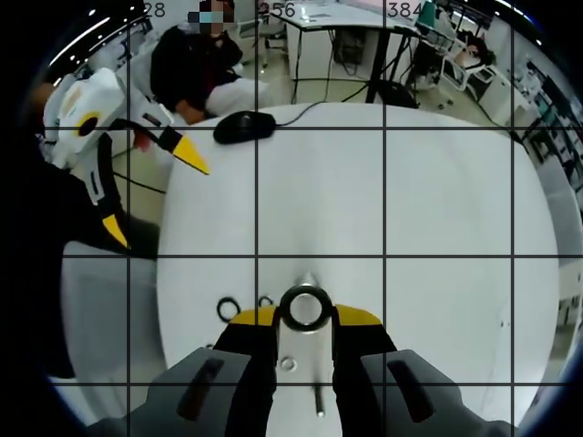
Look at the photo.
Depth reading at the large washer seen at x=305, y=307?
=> about 8.4 inches
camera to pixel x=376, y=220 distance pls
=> about 9.7 inches
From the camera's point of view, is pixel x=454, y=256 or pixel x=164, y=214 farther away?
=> pixel x=164, y=214
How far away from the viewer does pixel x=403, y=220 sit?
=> about 9.6 inches
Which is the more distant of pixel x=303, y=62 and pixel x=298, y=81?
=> pixel x=298, y=81
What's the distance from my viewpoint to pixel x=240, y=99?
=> about 28.5 inches
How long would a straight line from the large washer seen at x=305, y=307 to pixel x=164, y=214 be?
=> about 10.4 inches
